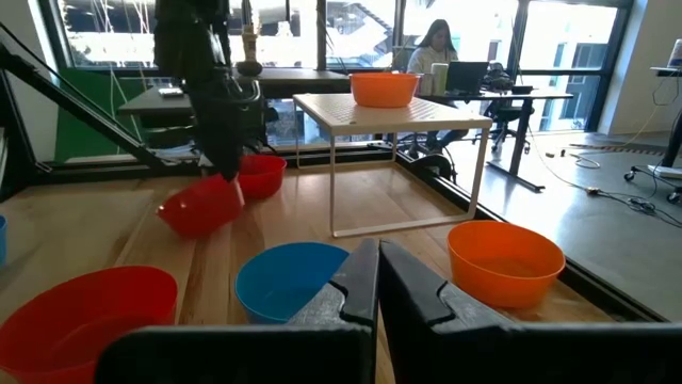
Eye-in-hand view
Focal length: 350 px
Depth estimate for the spot at pixel column 454, row 97, please. In centimeters, please. Tell me briefly.
Roughly 245.1 centimetres from the viewpoint.
Depth estimate for the spot at pixel column 296, row 153, please. In centimeters, please. Tell me briefly.
Roughly 76.2 centimetres from the viewpoint.
Depth estimate for the spot at pixel column 369, row 307, please. In centimeters, please. Tell me briefly.
Roughly 6.6 centimetres from the viewpoint.
Depth estimate for the spot at pixel column 505, row 28, please. In centimeters, please. Tell me briefly.
Roughly 355.3 centimetres from the viewpoint.
Depth estimate for the spot at pixel column 130, row 255, please. In centimeters, please. Tell me briefly.
Roughly 43.7 centimetres from the viewpoint.
Depth estimate for the spot at pixel column 480, row 63, please. In centimeters, please. Tell me briefly.
Roughly 251.3 centimetres from the viewpoint.
How far does the spot at pixel column 369, row 307 sit from the spot at pixel column 480, row 63? In centimeters, please. Tell me briefly.
Somewhere around 279.0 centimetres.
